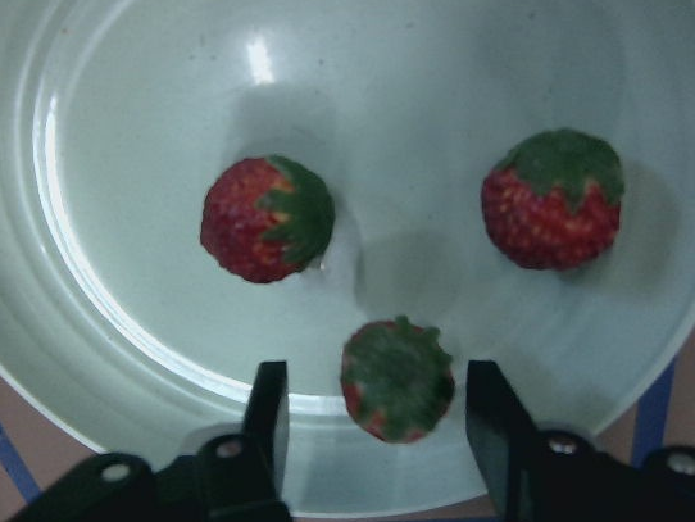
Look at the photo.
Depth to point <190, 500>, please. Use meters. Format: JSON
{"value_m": 0.101}

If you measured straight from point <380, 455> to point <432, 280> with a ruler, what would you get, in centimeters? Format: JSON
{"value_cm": 6.7}

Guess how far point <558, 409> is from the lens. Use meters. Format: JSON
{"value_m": 0.178}

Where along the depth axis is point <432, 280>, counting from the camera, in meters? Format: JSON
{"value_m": 0.170}

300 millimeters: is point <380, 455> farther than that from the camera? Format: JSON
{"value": false}

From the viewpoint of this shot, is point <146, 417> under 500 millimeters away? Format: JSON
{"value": true}

